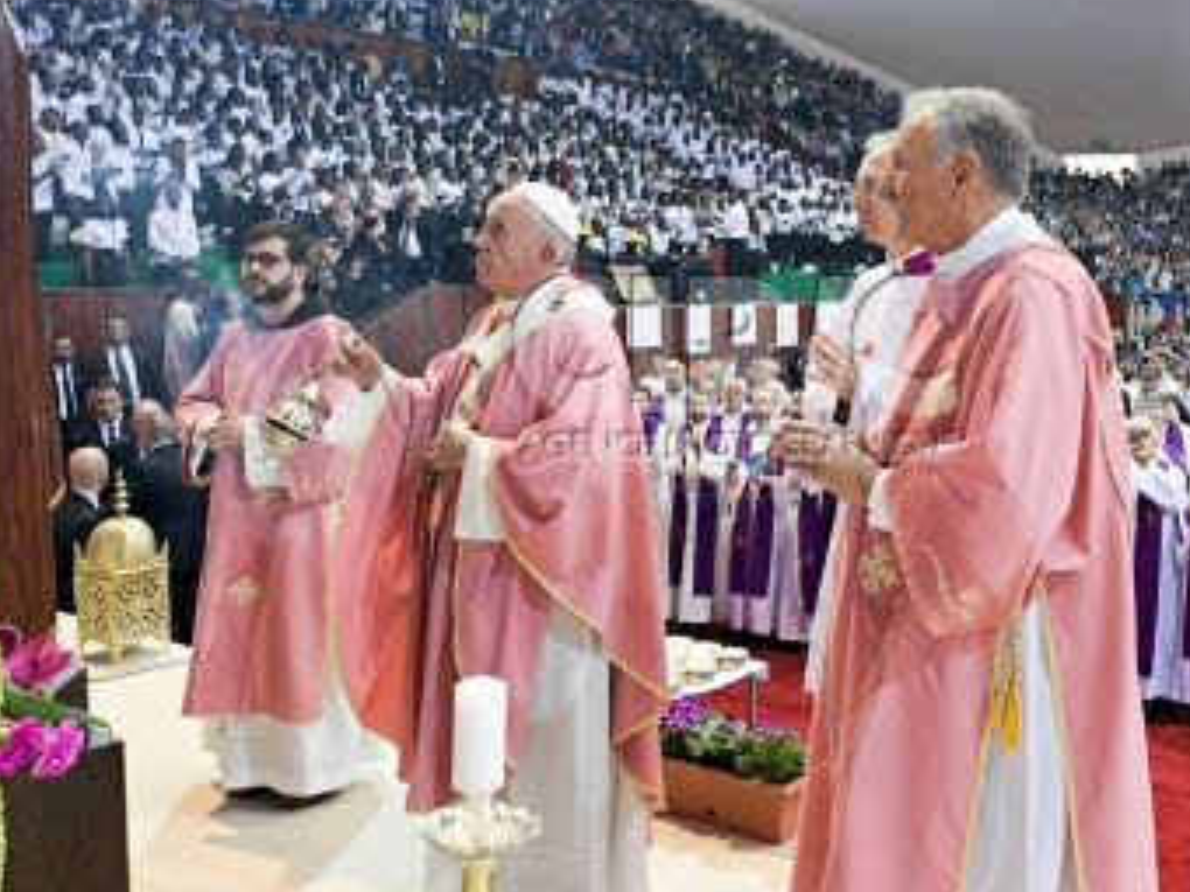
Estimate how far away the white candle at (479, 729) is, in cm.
157.2
